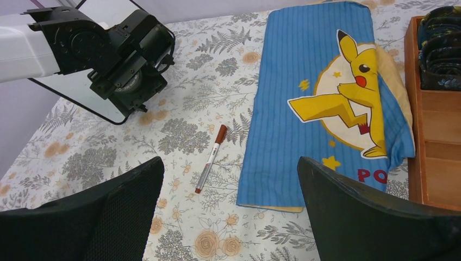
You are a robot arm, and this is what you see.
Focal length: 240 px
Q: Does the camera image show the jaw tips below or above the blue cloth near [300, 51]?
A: below
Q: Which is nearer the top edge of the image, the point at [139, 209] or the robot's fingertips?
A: the robot's fingertips
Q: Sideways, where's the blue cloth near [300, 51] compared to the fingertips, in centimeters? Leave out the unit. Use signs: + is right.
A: 14.7
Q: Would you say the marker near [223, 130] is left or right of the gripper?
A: left
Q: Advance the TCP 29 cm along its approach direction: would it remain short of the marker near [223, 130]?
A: nope
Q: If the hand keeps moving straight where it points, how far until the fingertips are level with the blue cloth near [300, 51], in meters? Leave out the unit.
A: 0.380
